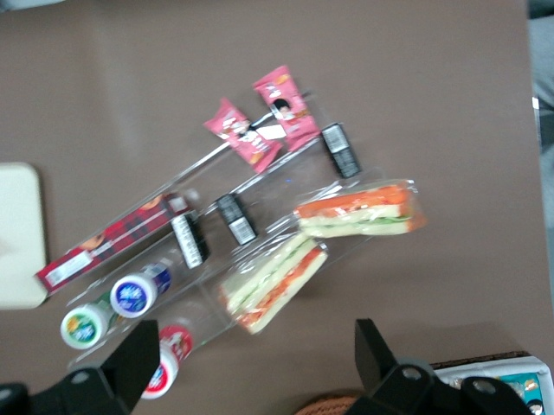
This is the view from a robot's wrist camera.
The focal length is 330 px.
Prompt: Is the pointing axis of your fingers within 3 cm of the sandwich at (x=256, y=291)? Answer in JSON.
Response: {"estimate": false}

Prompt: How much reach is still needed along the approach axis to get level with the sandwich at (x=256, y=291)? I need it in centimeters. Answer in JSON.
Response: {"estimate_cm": 20.3}

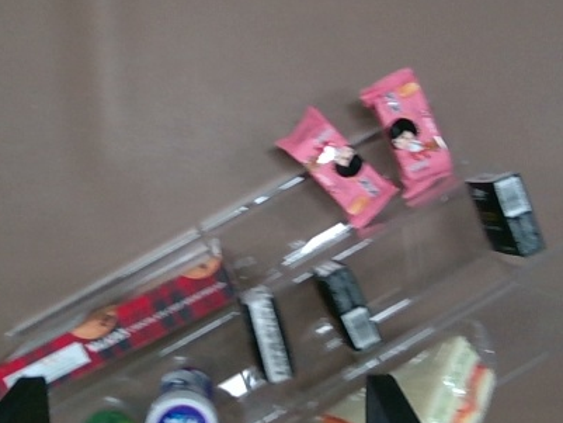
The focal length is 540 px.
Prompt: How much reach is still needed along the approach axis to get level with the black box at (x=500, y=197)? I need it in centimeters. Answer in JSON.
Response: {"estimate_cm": 32.0}

